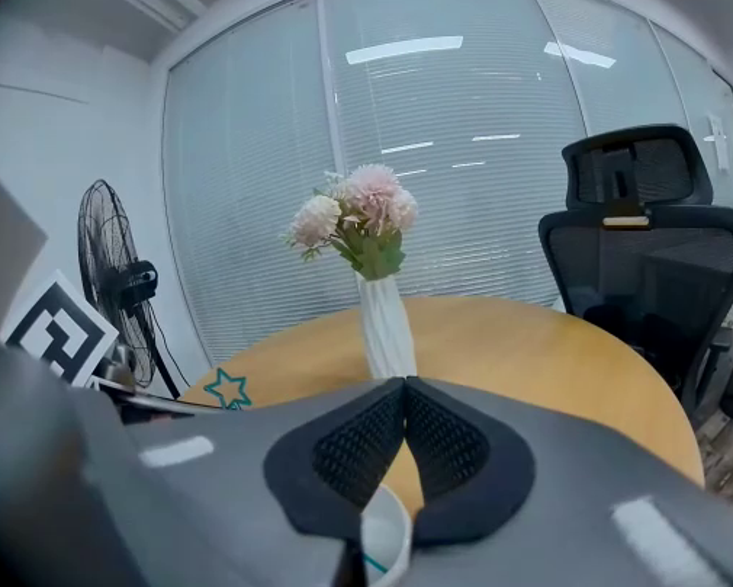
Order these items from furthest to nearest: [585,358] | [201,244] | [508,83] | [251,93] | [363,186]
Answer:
[201,244]
[251,93]
[508,83]
[585,358]
[363,186]

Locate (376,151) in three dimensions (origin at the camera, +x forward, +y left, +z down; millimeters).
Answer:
(762, -25, -554)

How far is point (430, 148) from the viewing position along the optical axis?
71.7cm

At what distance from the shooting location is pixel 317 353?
23.15 inches

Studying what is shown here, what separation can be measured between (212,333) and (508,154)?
1.771 meters

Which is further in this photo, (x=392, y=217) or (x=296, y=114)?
(x=296, y=114)

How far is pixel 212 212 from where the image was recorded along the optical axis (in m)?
0.994

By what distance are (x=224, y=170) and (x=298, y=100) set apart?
0.489 m

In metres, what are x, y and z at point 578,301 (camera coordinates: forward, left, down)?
(0.471, -0.615, 0.041)

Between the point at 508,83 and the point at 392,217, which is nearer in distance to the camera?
the point at 392,217

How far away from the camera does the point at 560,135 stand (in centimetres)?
56.5

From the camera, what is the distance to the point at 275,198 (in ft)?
2.969

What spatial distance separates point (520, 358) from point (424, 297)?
19.14 inches

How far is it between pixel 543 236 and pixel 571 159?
23.2 centimetres

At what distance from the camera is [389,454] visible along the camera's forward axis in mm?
93

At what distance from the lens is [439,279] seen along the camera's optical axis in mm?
863

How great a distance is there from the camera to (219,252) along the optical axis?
1.047 metres
